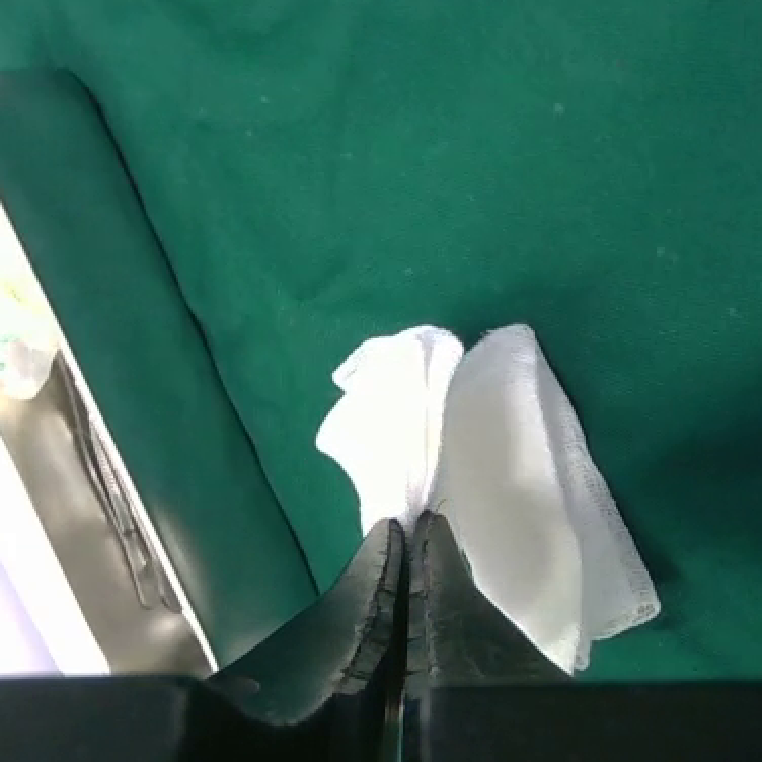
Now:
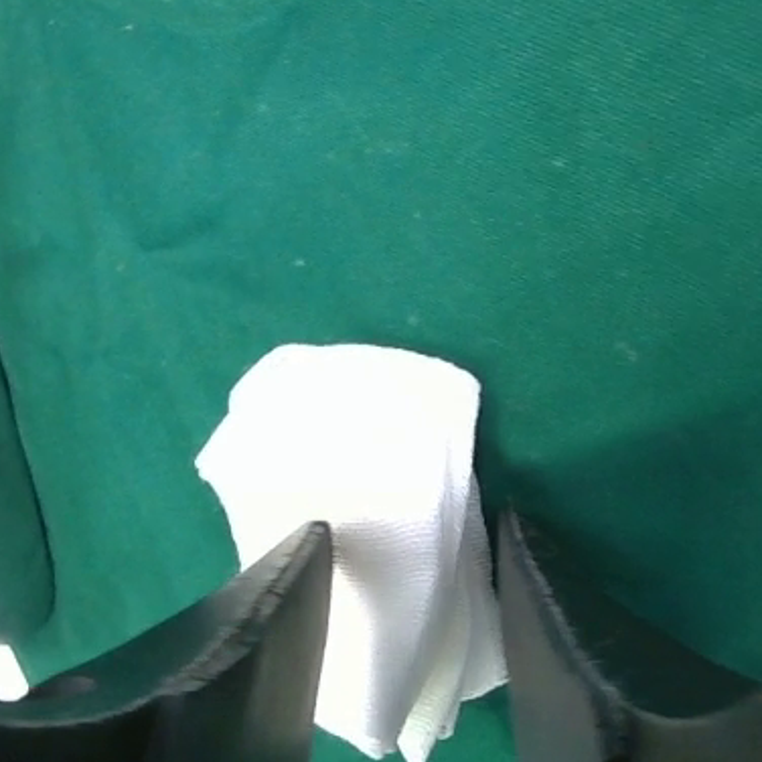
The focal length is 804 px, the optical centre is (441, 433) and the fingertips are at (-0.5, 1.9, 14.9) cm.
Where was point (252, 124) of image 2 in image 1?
[346, 172]
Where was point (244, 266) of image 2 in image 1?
[372, 288]
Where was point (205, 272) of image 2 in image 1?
[347, 304]
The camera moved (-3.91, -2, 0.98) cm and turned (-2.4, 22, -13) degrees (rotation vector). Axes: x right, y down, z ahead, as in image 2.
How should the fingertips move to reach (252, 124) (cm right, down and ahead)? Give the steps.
Same point in image 1: (346, 172)
Lens distortion: small
Corrected for the turn = (346, 172) rotated by (2.4, -22, 13) degrees = (77, 47)
Disparity in x = 77 - 252 = -175 px
Pixels from centre = 77 - 441 = -364 px
Depth = (focal length * move right - pixels from centre * move ahead) / disparity = (804 * (-3.91) - (-364) * 0.98) / (-175) = (-3143.64 - (-356.72)) / (-175) = -2786.92 / (-175) = 15.9 cm
Right of the camera = (x - centre x) * depth / focal length = (252 - 441) * 15.9 / 804 = -3.7 cm
Down from the camera = (y - centre y) * depth / focal length = (124 - 433) * 15.9 / 804 = -6.1 cm
From the fingertips = (right, down, depth) - fingertips = (-3.7, -6.1, 15.9) - (-0.5, 1.9, 14.9) = (-3.2, -8.0, 1.0) cm
Would the fingertips close on that exact spot? no
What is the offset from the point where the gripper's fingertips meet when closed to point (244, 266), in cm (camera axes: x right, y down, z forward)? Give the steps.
Same point in image 1: (372, 288)
Lens distortion: small
Corrected for the turn = (372, 288) rotated by (2.4, -22, 13) degrees = (79, 184)
Disparity in x = 79 - 244 = -165 px
Pixels from centre = 79 - 441 = -362 px
Depth = (focal length * move right - pixels from centre * move ahead) / disparity = (804 * (-3.91) - (-362) * 0.98) / (-165) = (-3143.64 - (-354.76)) / (-165) = -2788.88 / (-165) = 16.9 cm
Right of the camera = (x - centre x) * depth / focal length = (244 - 441) * 16.9 / 804 = -4.1 cm
Down from the camera = (y - centre y) * depth / focal length = (266 - 433) * 16.9 / 804 = -3.5 cm
From the fingertips = (right, down, depth) - fingertips = (-4.1, -3.5, 16.9) - (-0.5, 1.9, 14.9) = (-3.6, -5.4, 2.0) cm
Would the fingertips close on that exact spot? no
